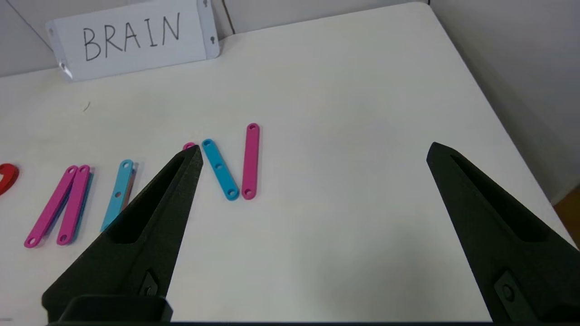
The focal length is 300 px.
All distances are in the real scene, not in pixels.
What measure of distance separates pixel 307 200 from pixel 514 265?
28.7 centimetres

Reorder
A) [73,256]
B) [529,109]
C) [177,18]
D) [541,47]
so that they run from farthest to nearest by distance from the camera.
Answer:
[177,18]
[529,109]
[541,47]
[73,256]

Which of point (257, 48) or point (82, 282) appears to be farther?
point (257, 48)

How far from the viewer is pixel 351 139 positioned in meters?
0.402

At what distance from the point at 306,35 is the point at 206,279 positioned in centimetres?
45.7

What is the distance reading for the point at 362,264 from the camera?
305mm

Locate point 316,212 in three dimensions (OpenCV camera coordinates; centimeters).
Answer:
(2.8, 5.4, 34.9)

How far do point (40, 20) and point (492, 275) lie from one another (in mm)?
805

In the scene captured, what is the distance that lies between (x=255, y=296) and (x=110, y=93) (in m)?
0.493

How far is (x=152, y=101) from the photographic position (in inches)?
20.83

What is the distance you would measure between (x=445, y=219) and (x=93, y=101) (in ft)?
2.061

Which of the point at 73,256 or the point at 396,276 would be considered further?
the point at 73,256

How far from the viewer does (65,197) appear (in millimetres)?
427

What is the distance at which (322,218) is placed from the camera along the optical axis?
13.51 inches

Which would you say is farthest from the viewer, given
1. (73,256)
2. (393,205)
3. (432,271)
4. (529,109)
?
(529,109)

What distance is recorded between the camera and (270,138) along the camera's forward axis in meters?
0.431

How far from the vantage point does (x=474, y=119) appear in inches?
15.23

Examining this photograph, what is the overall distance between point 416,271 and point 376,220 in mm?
66

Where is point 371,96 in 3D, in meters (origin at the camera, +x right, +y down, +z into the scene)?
(0.119, -0.105, 0.442)

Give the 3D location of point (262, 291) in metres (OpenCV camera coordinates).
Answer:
(-0.031, 0.130, 0.308)

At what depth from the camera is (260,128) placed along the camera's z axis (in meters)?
0.445

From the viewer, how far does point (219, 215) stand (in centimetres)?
37.1

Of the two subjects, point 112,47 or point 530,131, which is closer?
point 530,131
